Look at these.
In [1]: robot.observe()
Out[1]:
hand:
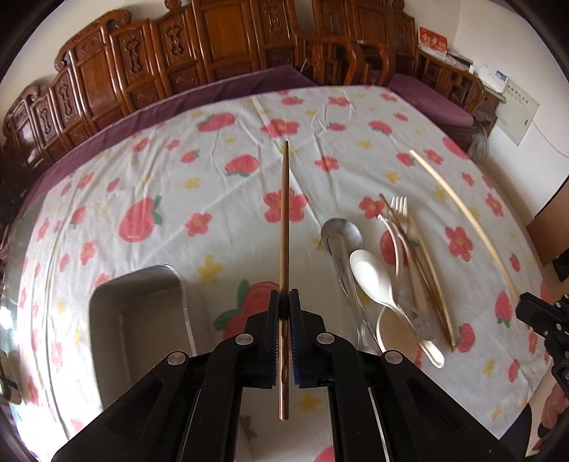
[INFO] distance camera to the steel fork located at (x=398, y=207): 25.6 centimeters
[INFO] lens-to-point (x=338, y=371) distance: 6.2 centimeters
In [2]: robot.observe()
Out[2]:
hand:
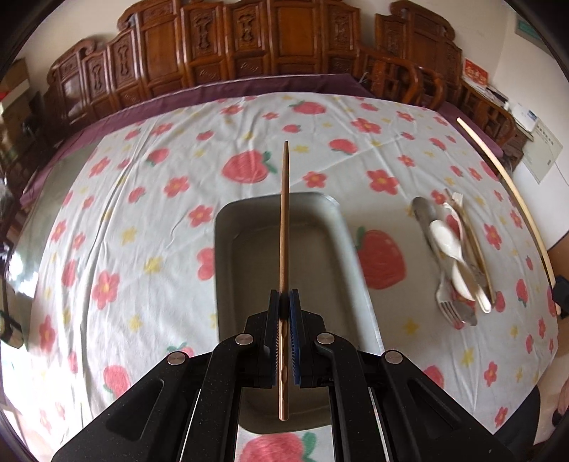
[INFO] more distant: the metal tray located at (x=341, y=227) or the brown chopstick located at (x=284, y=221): The metal tray
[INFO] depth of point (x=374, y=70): 71.4 centimeters
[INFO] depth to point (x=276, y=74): 89.3 centimeters
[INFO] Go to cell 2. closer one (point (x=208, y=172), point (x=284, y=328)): Point (x=284, y=328)
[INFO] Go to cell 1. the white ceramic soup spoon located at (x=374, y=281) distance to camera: 18.9 centimeters
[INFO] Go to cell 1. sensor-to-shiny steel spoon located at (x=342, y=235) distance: 22.6 centimeters
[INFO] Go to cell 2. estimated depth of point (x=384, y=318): 20.4 centimeters
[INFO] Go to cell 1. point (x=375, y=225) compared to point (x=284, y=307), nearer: Point (x=284, y=307)
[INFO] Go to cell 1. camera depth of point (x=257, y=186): 28.0 centimeters
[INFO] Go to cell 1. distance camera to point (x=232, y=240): 24.2 centimeters
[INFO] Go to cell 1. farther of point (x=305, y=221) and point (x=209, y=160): Point (x=209, y=160)
